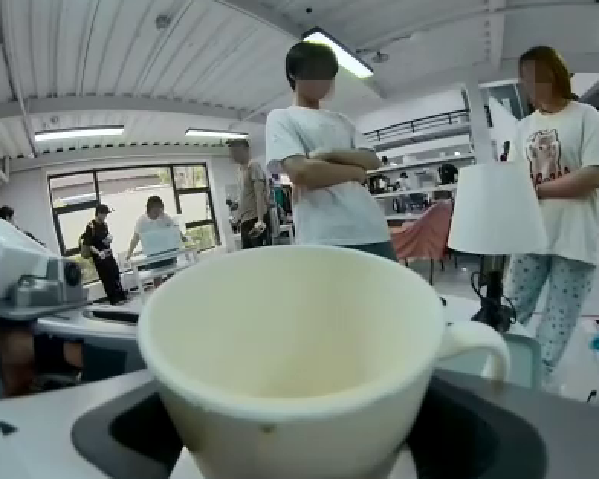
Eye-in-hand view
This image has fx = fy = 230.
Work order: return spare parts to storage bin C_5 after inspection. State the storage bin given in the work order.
The storage bin is C_5.
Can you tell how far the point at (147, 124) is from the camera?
3.18 m
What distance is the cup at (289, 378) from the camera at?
0.11 m
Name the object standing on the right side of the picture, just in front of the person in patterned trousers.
It is a lamp with a white shade.
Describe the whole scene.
An off-white cup fills the foreground of a bright indoor workspace. Two people in white T-shirts stand nearby, one with arms crossed, and several more people are by the windows at the back left. Shelves of assorted items line the back wall.
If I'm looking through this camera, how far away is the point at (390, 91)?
3.49 m
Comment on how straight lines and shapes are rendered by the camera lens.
The wide-angle lens bends the view, so the ceiling and room edges look curved.
